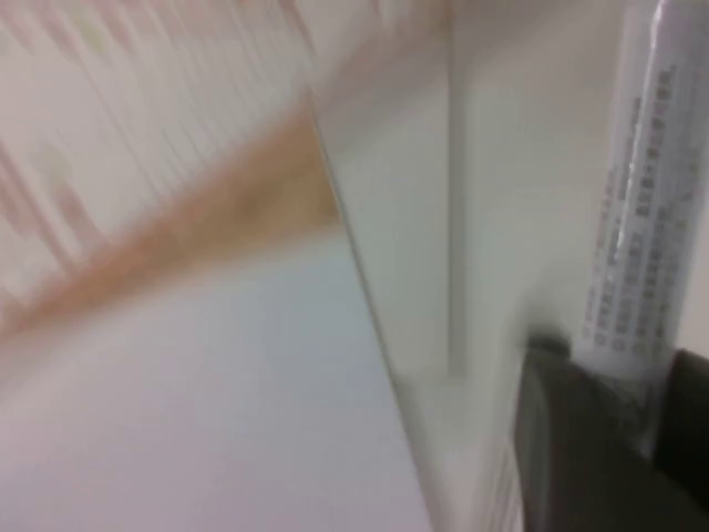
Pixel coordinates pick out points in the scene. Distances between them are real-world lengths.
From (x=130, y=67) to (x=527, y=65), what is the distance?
0.14 meters

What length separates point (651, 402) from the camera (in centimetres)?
9.7

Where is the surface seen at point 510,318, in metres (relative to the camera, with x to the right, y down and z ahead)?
(0.056, 0.015, 0.228)

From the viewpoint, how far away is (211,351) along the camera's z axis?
9.62 inches

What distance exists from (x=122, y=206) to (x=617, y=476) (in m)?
0.21

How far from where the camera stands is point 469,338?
22.9 centimetres

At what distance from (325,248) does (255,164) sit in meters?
0.04

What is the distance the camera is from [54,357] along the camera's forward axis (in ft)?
0.83

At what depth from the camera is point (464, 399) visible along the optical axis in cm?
22.7

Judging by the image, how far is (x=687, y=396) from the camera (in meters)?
0.10

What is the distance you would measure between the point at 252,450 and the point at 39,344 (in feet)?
0.30

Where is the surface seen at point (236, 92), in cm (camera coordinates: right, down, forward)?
(-3.9, -6.5, 24.2)

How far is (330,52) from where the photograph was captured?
9.28 inches

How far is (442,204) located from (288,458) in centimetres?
10.4

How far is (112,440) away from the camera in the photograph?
24.7 centimetres

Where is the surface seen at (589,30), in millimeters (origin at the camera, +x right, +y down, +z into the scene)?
(82, -82, 227)

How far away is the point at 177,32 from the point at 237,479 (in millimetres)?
161

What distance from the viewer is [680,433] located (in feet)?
0.34
